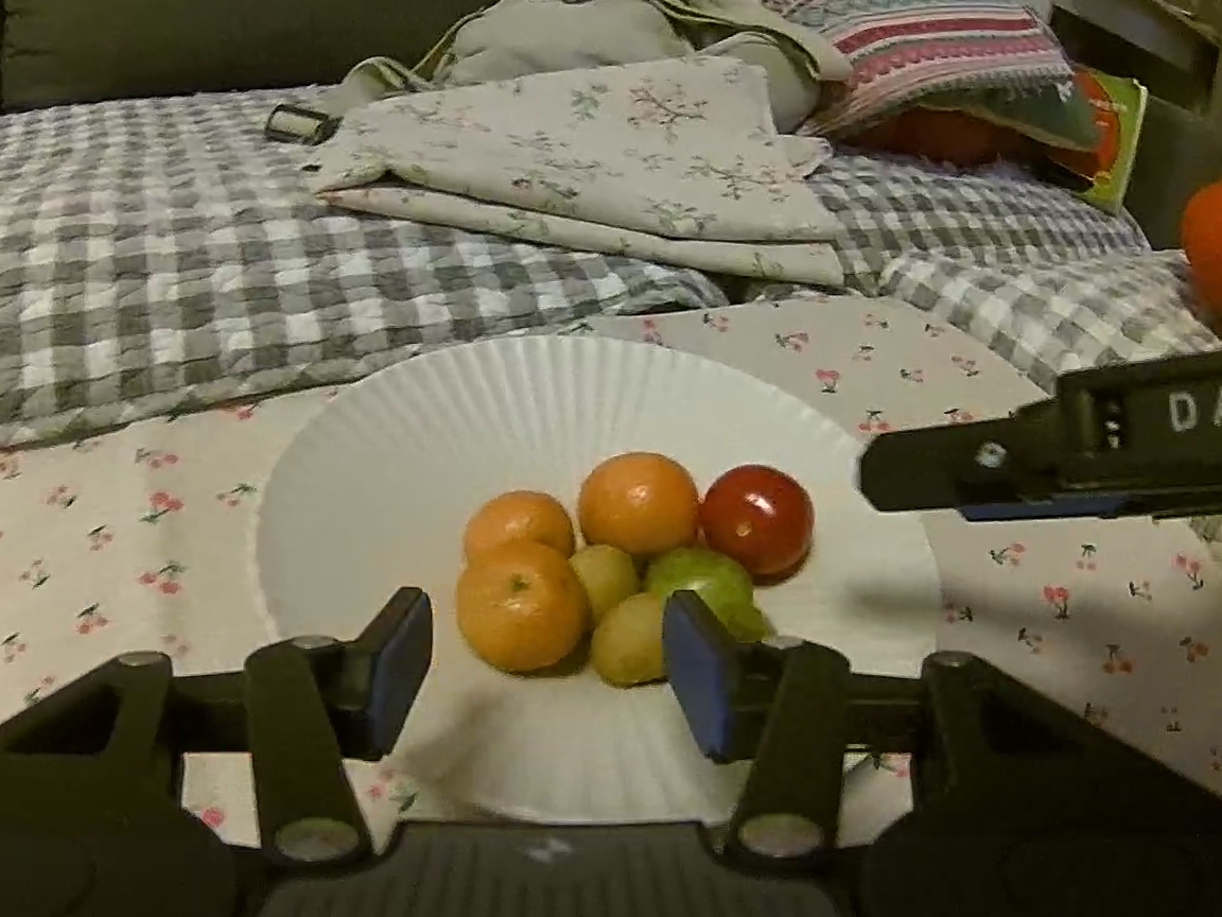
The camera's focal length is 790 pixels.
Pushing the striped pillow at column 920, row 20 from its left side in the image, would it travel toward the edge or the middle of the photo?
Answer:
the edge
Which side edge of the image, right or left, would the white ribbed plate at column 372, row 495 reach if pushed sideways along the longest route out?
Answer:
right
